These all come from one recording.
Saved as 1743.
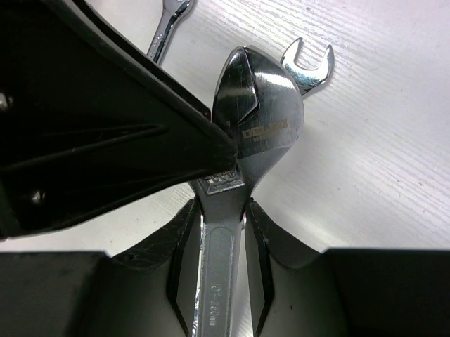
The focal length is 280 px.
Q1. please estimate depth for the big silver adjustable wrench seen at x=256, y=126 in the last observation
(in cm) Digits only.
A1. 11.9

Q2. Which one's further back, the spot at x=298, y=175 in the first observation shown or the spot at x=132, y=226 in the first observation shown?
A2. spot at x=132, y=226 in the first observation shown

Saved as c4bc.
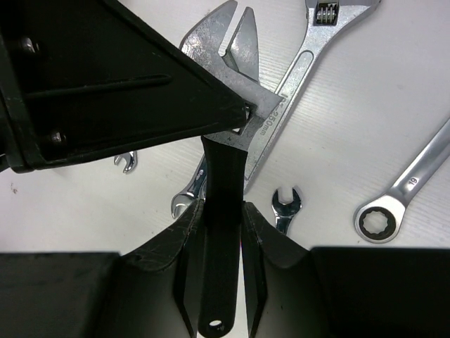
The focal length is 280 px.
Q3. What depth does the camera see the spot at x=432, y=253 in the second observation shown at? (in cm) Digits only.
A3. 3.4

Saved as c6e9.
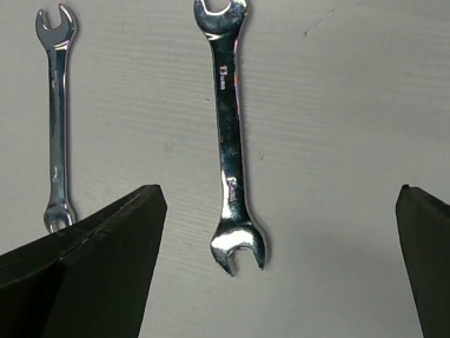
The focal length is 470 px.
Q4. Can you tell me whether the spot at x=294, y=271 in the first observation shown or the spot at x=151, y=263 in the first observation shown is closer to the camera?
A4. spot at x=294, y=271 in the first observation shown

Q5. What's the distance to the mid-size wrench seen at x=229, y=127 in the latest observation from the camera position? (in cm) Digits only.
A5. 24.7

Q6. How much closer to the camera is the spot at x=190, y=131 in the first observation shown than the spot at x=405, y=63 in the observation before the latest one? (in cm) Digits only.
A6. 13.6

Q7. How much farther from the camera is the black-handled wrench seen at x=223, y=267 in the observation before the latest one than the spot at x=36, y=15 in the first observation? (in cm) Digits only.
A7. 8.4

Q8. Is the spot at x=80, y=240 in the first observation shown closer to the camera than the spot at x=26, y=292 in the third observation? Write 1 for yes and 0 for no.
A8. 0

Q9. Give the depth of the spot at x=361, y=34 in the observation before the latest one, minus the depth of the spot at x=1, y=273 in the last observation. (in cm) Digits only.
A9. 16.3

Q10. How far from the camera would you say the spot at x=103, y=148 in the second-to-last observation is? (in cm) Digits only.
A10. 10.0

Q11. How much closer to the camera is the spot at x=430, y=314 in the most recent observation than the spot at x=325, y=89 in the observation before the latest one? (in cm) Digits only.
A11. 14.4

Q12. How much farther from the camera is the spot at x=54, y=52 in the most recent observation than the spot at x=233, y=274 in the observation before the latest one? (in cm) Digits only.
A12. 11.7

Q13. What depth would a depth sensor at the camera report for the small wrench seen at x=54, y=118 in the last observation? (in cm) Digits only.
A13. 28.0

